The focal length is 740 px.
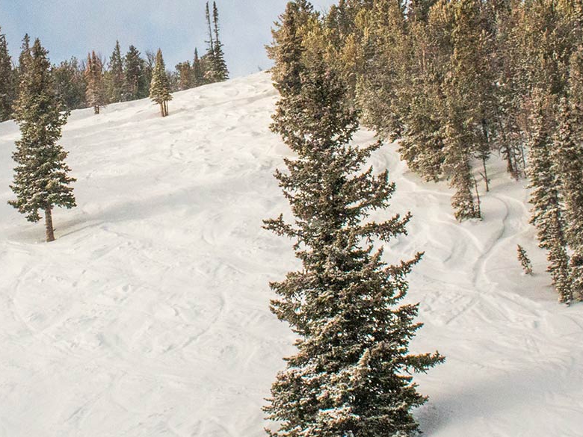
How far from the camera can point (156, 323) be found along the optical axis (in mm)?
36335

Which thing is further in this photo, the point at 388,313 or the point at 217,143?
the point at 217,143

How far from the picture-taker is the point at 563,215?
47.1 metres

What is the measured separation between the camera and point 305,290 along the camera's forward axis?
74.5 feet

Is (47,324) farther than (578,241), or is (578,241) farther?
(578,241)

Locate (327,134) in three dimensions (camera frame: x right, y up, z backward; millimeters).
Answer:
(1003, 2582, -23108)

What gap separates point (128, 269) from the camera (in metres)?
42.8

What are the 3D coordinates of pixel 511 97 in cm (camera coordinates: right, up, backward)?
(1851, 1069, -6926)

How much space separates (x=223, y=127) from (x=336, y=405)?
5648cm

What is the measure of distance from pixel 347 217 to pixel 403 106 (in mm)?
44187

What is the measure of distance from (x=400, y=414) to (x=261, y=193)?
3433 centimetres

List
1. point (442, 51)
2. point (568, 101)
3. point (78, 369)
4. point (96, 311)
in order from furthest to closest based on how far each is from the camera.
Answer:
point (442, 51) > point (568, 101) > point (96, 311) > point (78, 369)

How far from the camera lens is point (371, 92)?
72.7 meters

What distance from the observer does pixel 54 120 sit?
48.6 m

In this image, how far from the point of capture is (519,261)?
4679 cm

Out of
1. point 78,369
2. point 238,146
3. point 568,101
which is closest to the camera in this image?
point 78,369

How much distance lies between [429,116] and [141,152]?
2632cm

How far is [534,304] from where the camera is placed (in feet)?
134

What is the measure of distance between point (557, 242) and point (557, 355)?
12.2m

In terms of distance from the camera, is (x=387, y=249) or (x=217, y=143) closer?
(x=387, y=249)

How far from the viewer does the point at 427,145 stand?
6012cm

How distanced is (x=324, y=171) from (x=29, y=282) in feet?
80.4

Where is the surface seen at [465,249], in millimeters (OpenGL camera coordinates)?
(10091, -1781, -48405)
